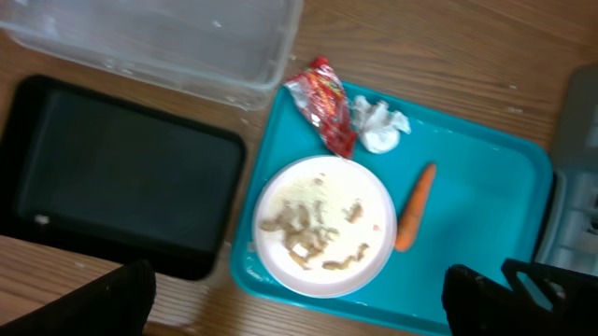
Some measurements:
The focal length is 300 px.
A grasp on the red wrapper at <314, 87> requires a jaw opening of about 6 centimetres.
